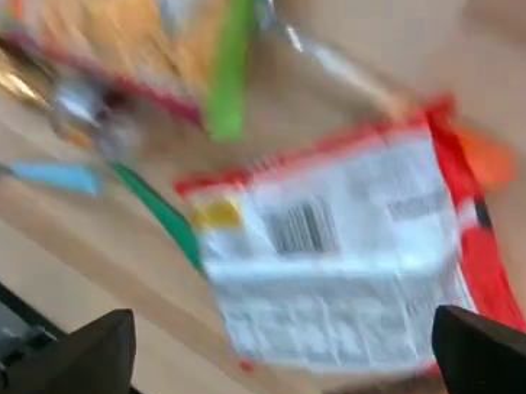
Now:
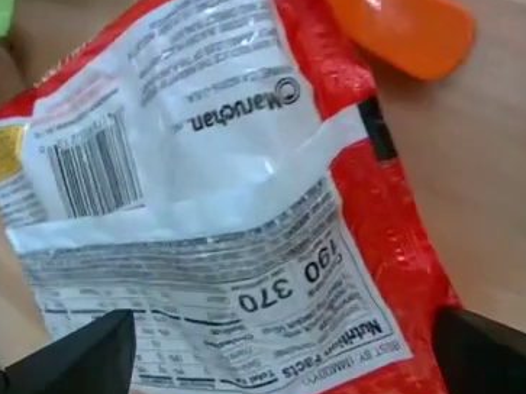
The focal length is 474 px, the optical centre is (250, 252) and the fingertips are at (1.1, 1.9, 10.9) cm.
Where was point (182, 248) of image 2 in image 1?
[370, 283]
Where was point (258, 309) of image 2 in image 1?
[416, 317]
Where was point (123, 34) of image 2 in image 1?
[345, 158]
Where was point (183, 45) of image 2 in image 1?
[389, 173]
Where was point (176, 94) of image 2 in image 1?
[382, 199]
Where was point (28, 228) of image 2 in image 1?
[236, 263]
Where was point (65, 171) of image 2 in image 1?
[278, 230]
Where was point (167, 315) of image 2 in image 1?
[338, 320]
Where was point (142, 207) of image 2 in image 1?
[342, 260]
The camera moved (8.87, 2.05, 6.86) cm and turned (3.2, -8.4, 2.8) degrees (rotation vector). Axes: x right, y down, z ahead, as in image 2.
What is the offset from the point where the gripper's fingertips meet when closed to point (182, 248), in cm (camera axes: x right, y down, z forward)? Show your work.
In image 1: (370, 283)
Lens distortion: small
Without the rotation = (370, 283) rotated by (-3.2, 8.4, -2.8) degrees = (450, 304)
Disparity in x = 450 − 182 = 268 px
Pixels from centre = 450 − 250 = 200 px
Depth = (focal length × move right − pixels from centre × move ahead) / disparity = (474 × 8.87 − 200 × 6.86) / 268 = (4204.38 − 1372) / 268 = 2832.38 / 268 = 10.6 cm
Right of the camera = (x − centre x) × depth / focal length = (182 − 250) × 10.6 / 474 = -1.5 cm
Down from the camera = (y − centre y) × depth / focal length = (248 − 252) × 10.6 / 474 = -0.1 cm
From the fingertips = (right, down, depth) − fingertips = (-1.5, -0.1, 10.6) − (1.1, 1.9, 10.9) = (-2.6, -2.0, -0.3) cm
If I closed now, would that point be between the fingertips? no
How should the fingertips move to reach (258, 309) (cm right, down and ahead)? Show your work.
In image 1: (416, 317)
Lens distortion: small
Without the rotation = (416, 317) rotated by (-3.2, 8.4, -2.8) degrees = (505, 339)
Disparity in x = 505 − 258 = 247 px
Pixels from centre = 505 − 250 = 255 px
Depth = (focal length × move right − pixels from centre × move ahead) / disparity = (474 × 8.87 − 255 × 6.86) / 247 = (4204.38 − 1749.3) / 247 = 2455.08 / 247 = 9.9 cm
Right of the camera = (x − centre x) × depth / focal length = (258 − 250) × 9.9 / 474 = 0.2 cm
Down from the camera = (y − centre y) × depth / focal length = (309 − 252) × 9.9 / 474 = 1.2 cm
From the fingertips = (right, down, depth) − fingertips = (0.2, 1.2, 9.9) − (1.1, 1.9, 10.9) = (-0.9, -0.7, -1.0) cm
If I closed now, would that point be between the fingertips? yes
